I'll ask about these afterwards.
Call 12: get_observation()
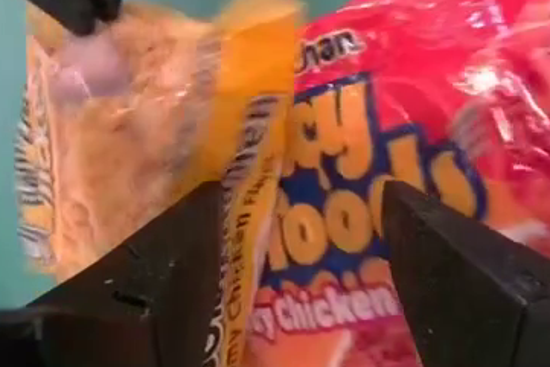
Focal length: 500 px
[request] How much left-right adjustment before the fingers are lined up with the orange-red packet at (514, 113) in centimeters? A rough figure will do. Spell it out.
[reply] four centimetres right
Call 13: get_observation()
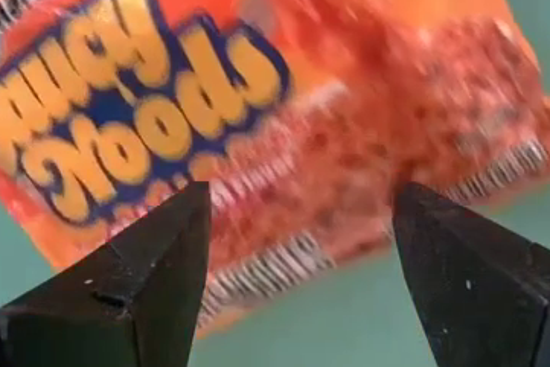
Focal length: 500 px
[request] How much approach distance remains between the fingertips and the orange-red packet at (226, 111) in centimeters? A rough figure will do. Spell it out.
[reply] one centimetre
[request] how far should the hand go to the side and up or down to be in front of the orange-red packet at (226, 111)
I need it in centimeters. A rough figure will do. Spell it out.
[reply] two centimetres left / two centimetres up
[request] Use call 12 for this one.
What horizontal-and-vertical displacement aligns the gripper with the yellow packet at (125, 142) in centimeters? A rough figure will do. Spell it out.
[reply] four centimetres left / one centimetre up
